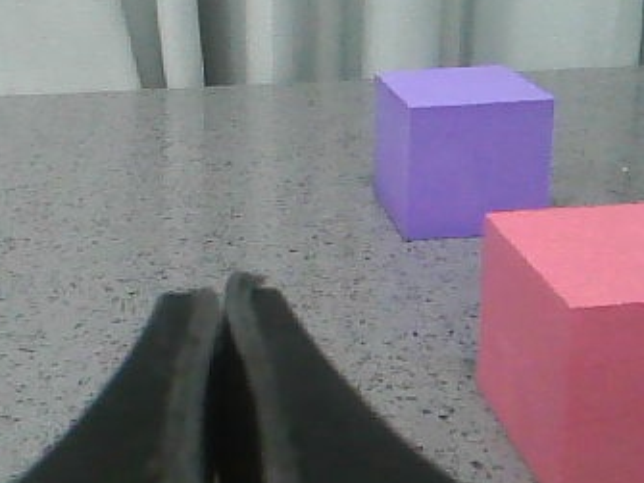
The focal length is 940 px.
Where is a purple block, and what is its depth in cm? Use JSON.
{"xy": [464, 149], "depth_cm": 39.1}
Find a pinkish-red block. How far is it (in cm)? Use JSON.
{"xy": [637, 349], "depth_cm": 23.0}
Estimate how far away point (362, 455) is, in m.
0.078
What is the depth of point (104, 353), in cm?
32.5
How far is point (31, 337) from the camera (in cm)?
33.9
